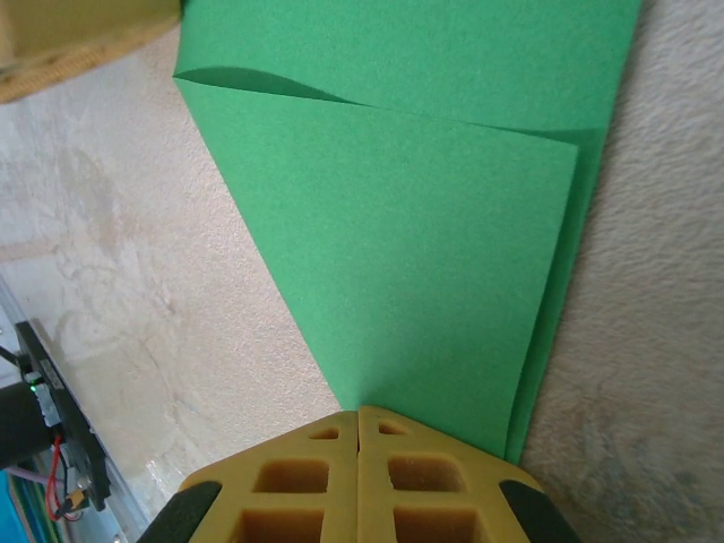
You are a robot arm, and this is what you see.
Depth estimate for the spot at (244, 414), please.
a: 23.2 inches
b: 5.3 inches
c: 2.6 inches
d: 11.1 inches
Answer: b: 5.3 inches
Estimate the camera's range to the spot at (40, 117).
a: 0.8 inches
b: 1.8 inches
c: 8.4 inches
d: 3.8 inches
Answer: c: 8.4 inches
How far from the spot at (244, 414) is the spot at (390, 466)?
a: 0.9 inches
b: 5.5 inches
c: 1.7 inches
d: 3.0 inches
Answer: d: 3.0 inches
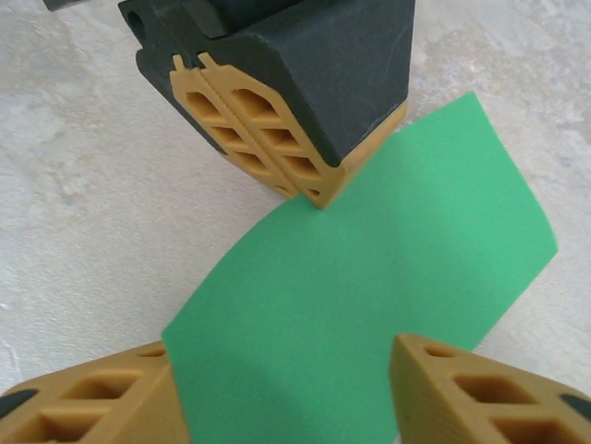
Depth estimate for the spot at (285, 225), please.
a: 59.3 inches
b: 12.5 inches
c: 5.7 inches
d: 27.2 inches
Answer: c: 5.7 inches
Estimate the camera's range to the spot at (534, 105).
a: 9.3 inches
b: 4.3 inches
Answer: a: 9.3 inches
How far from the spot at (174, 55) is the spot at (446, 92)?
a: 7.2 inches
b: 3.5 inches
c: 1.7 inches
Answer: a: 7.2 inches
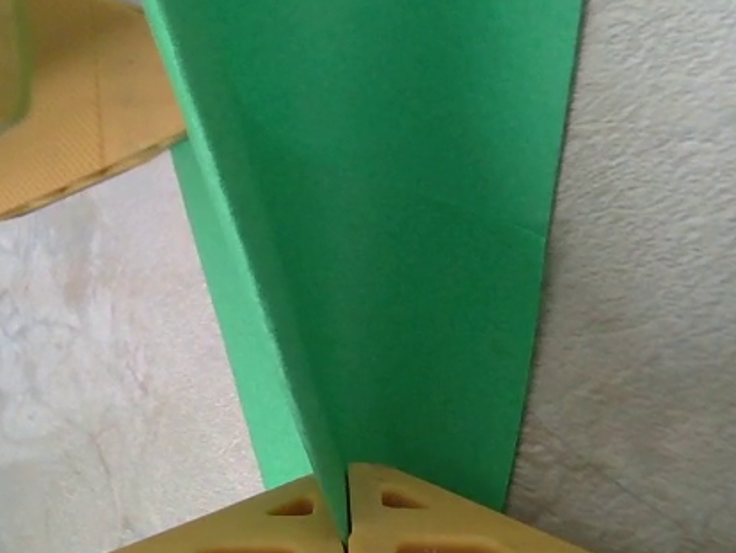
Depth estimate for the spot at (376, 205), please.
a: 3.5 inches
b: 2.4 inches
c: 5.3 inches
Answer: a: 3.5 inches
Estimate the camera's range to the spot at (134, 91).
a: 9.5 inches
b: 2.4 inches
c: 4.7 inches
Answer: c: 4.7 inches
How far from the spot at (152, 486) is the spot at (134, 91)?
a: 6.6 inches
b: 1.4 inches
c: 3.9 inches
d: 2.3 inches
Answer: c: 3.9 inches
